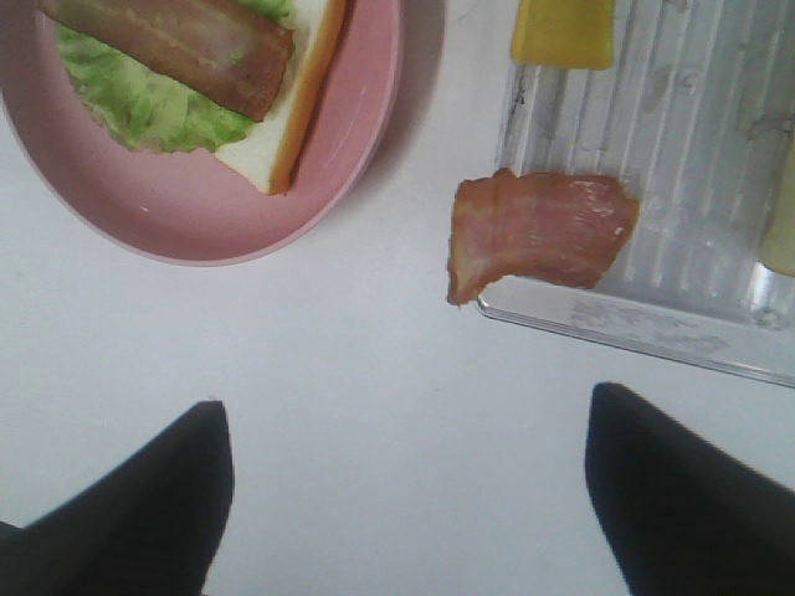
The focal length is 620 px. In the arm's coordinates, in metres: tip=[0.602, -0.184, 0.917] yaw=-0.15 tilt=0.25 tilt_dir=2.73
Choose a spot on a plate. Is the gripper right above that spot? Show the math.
Plate: pixel (180, 207)
Going straight down, the gripper lands at: (455, 294)
Gap right in the picture ≈ -0.151 m
Gap up in the picture ≈ 0.003 m
Picture right, in the arm's axes = (cos(yaw), sin(yaw)) = (cos(-0.15), sin(-0.15)) = (0.989, -0.149)
Picture up, in the arm's axes = (-sin(yaw), cos(yaw)) = (0.149, 0.989)
Move = gap right × picture right + gap up × picture up = -0.151 × (0.989, -0.149) + 0.003 × (0.149, 0.989) = (-0.149, 0.025) m
Target = tip + move = (0.602, -0.184) + (-0.149, 0.025) = (0.453, -0.159) m
Length of the move = √((-0.149)² + 0.025²) = 0.151 m
Lined up (within 0.02 m)? 0.151 ≥ 0.02, so no
